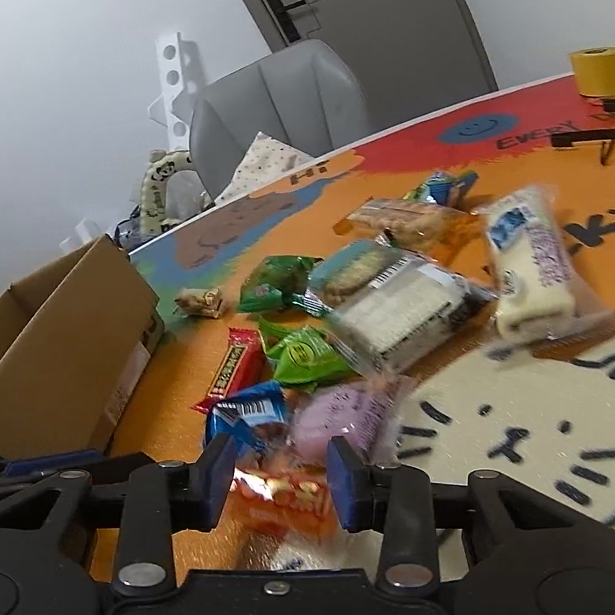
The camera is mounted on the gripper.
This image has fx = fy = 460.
- Given the green snack packet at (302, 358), is the box at (42, 377) left or right of it in the image?
= left
- is the green snack packet more than 0.06 metres across
Reply YES or NO.
= NO
